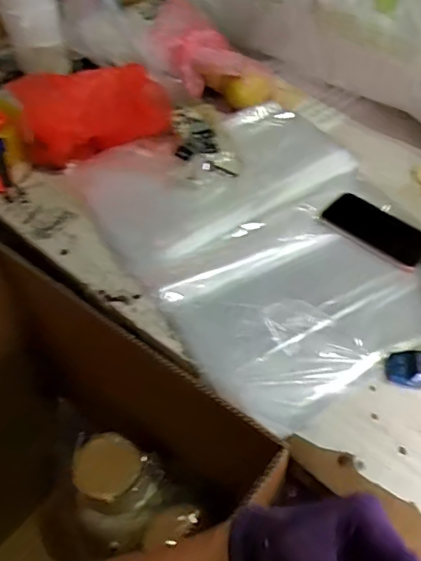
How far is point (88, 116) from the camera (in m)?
0.806
